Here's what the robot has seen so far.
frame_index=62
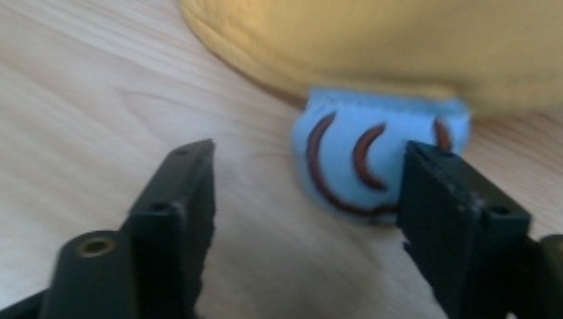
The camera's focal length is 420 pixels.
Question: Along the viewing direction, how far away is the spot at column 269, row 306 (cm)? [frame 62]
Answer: 11.1 centimeters

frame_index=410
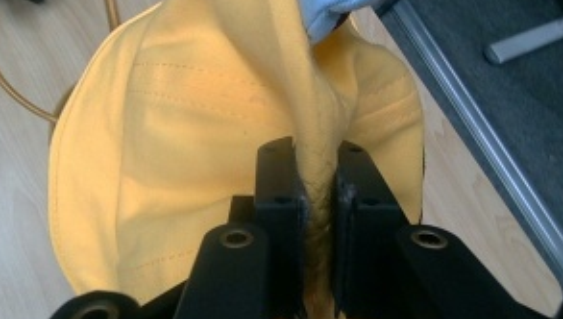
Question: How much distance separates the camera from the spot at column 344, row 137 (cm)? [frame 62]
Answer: 10.8 centimeters

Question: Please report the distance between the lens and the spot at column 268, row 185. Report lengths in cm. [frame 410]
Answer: 8.5 centimeters

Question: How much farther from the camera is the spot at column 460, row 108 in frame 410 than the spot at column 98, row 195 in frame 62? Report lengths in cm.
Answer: 120.6 centimeters

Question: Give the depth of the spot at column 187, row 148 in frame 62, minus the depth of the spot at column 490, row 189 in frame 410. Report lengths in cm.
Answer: -42.1 centimeters

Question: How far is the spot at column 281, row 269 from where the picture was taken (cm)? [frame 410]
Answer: 8.1 centimeters

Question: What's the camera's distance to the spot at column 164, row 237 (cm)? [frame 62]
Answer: 6.9 centimeters

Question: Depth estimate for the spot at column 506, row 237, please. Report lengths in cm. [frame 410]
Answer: 49.9 centimeters

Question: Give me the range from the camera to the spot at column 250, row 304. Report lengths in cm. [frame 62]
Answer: 11.1 centimeters

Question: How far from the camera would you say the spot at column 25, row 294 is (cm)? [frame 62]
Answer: 10.6 centimeters

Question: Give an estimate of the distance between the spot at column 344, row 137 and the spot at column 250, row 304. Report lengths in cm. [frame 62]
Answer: 5.0 centimeters

